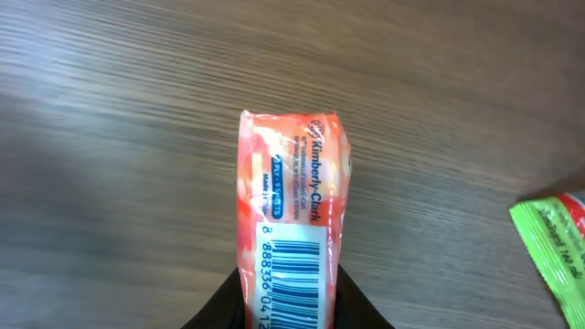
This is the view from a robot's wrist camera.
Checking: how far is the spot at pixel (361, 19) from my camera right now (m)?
0.177 m
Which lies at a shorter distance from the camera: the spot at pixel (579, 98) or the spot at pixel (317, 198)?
the spot at pixel (317, 198)
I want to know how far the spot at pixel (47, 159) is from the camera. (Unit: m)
0.154 m
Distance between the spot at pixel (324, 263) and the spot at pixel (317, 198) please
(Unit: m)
0.015 m
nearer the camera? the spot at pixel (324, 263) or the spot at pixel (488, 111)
the spot at pixel (324, 263)
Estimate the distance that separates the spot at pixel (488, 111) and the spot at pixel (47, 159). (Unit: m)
0.260 m
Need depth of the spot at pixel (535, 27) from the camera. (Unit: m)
0.194 m
